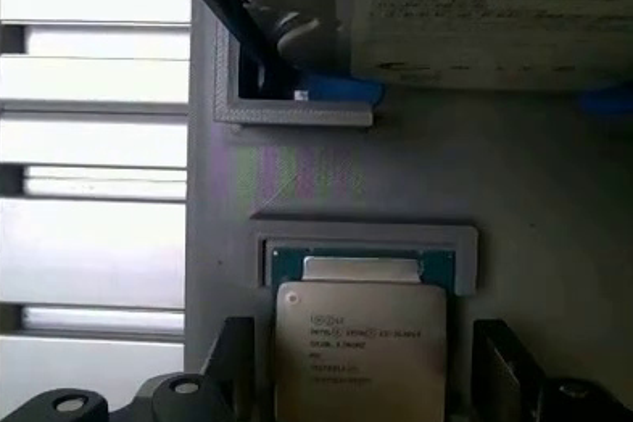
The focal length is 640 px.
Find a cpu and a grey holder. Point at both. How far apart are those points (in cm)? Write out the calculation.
Cpu: pixel (358, 353), depth ≈ 15.0 cm
Grey holder: pixel (364, 239), depth ≈ 15.5 cm
Offset in the image plane ≈ 2.7 cm
Depth offset = 15.5 − 15.0 = 0.5 cm
Straight-line distance = √(offset in the image plane² + depth offset²) = √(2.7² + 0.5²) = 2.7 cm
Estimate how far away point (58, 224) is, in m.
0.176
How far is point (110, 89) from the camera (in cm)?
17.4
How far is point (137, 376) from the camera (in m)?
0.175
